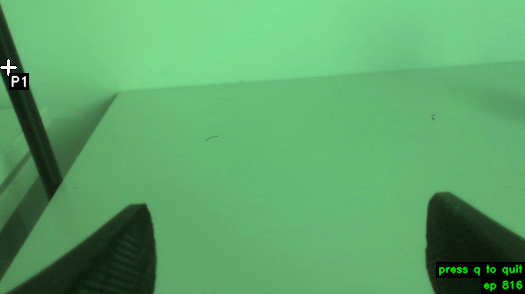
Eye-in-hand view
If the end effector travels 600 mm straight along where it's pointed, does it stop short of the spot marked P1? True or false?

False.

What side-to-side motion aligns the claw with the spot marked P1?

Left: 247 mm.

